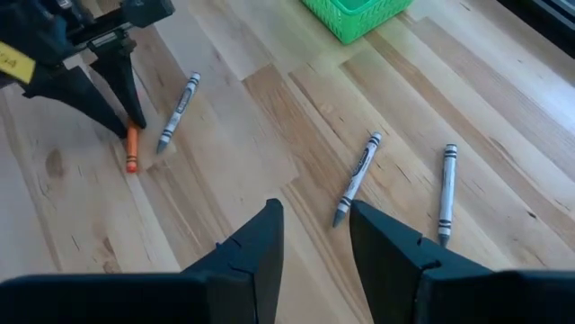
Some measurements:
If the arm was aimed at the orange crayon at 132,129 but stopped at the grey crayon at 360,171, on which side of its target did it miss, right or left? Answer: Right
If you stood in front of the camera looking at it, would the orange crayon at 132,129 be on your right? Answer: Yes
